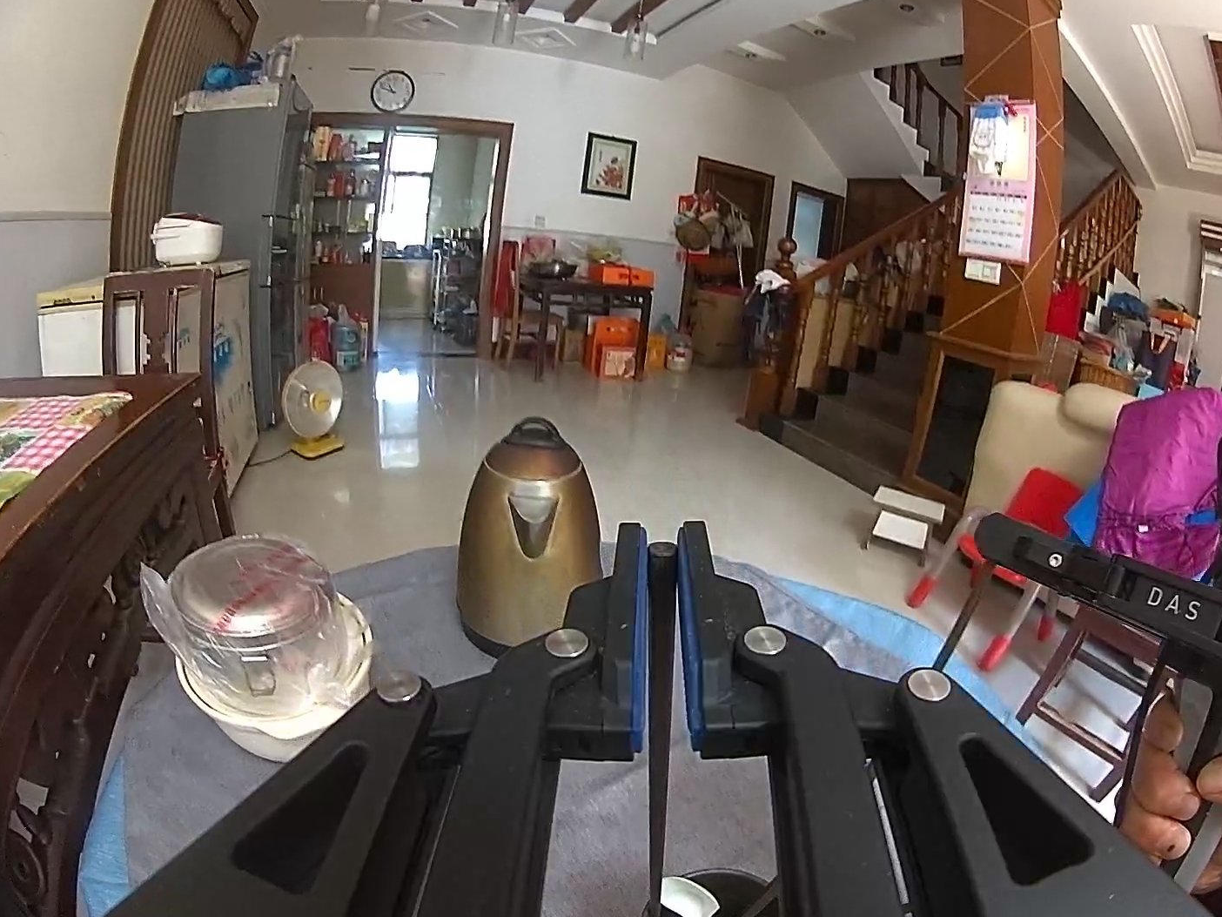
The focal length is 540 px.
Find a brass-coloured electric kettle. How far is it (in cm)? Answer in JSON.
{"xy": [530, 531], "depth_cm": 44.8}
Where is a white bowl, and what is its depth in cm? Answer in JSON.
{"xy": [284, 736], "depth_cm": 25.9}
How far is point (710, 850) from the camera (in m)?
0.291
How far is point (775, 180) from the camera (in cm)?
518.6
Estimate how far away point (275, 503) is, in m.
1.663
